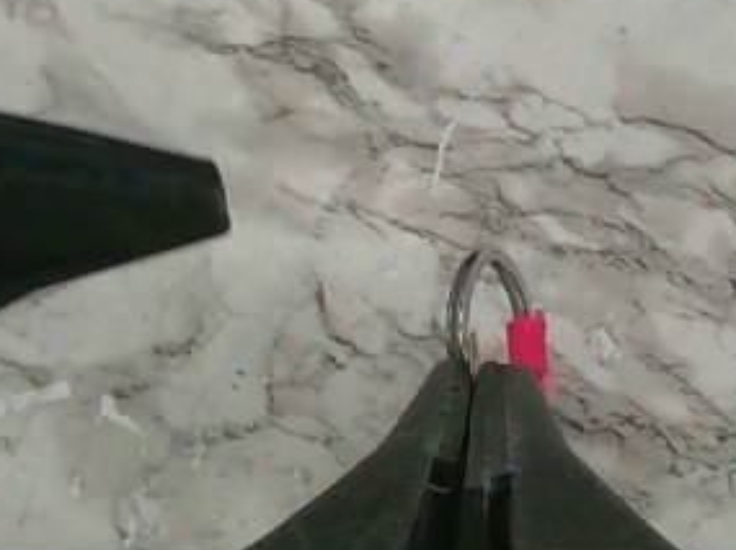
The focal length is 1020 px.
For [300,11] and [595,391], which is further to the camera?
[300,11]

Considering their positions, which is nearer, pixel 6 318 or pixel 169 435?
pixel 169 435

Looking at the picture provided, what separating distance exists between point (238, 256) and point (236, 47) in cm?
7.3

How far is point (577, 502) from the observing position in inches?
3.56

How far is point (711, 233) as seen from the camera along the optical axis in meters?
0.29

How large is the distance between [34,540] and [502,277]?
17.1 cm

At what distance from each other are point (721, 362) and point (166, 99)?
204mm

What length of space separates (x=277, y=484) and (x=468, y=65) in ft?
0.47

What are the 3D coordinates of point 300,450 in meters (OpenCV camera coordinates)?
(-0.020, 0.054, 0.320)

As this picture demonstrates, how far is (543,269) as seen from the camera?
1.007 ft

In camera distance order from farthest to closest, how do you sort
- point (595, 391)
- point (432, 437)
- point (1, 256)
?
1. point (595, 391)
2. point (1, 256)
3. point (432, 437)

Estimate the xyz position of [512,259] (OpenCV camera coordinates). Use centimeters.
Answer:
(4.5, -0.5, 31.1)

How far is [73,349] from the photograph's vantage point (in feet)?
1.15

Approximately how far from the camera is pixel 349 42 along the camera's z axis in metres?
0.34

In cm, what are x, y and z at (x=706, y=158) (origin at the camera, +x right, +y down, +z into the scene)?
(10.2, -3.5, 29.7)

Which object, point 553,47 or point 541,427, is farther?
point 553,47

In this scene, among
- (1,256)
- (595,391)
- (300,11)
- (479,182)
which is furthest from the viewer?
(300,11)

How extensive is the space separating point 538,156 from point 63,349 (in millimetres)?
168

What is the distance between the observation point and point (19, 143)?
5.06 inches

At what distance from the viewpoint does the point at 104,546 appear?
0.33 metres

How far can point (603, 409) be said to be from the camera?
0.29 metres

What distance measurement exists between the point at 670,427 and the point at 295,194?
140mm

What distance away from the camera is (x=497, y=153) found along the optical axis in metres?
0.32
